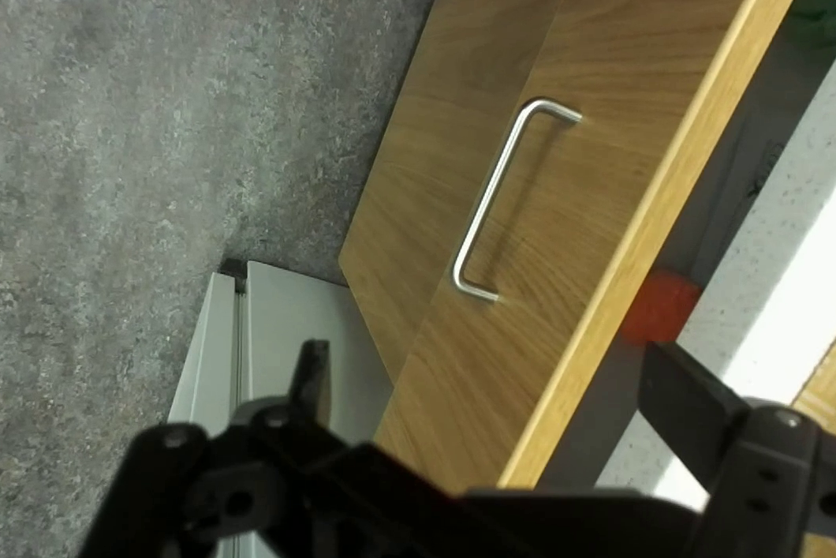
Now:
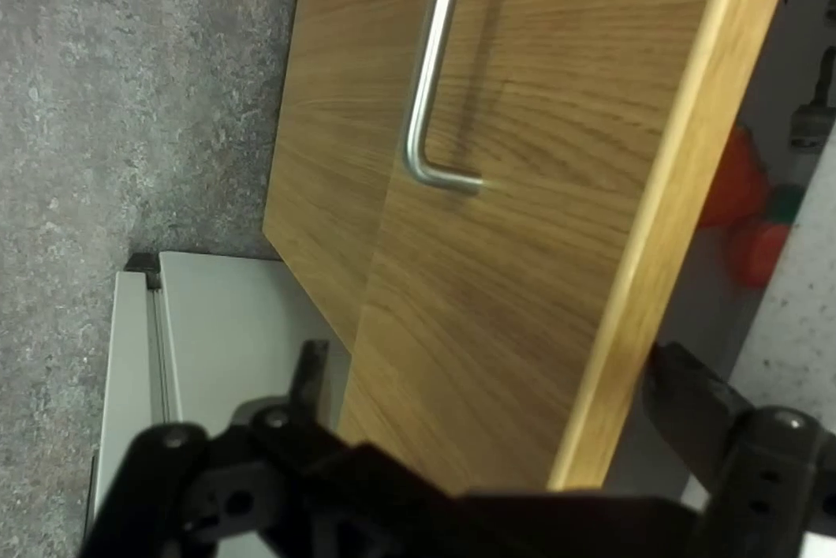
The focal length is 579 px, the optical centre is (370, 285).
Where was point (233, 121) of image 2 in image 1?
[332, 162]
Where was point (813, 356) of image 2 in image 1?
[656, 450]
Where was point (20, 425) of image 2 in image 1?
[105, 382]
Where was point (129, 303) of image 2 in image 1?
[219, 301]
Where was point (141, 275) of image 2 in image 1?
[232, 279]
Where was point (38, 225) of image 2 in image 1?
[156, 220]
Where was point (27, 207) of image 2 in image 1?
[151, 204]
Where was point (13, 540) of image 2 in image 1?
[76, 478]
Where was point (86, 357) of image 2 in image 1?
[169, 336]
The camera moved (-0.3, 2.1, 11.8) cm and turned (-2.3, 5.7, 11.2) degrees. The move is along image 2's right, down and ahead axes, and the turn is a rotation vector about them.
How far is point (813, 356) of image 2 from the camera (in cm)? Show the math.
Same point in image 1: (656, 450)
Lens distortion: small
Corrected for the turn = (656, 450) rotated by (2.3, -5.7, -11.2) degrees = (608, 369)
Shift in x = 608 − 813 = -205 px
Pixels from centre = 608 − 370 = 238 px
Depth = (focal length × move right − pixels from centre × move ahead) ÷ shift = (579 × (-0.3) − 238 × 11.8) ÷ (-205) = (-173.7 − 2808.4) ÷ (-205) = -2982.1 ÷ (-205) = 14.5 cm
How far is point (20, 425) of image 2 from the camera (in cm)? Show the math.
Same point in image 1: (105, 382)
Lens distortion: small
Corrected for the turn = (105, 382) rotated by (2.3, -5.7, -11.2) degrees = (58, 420)
Shift in x = 58 − 20 = 38 px
Pixels from centre = 58 − 370 = -312 px
Depth = (focal length × move right − pixels from centre × move ahead) ÷ shift = (579 × (-0.3) − (-312) × 11.8) ÷ 38 = (-173.7 − (-3681.6)) ÷ 38 = 3507.9 ÷ 38 = 92.3 cm
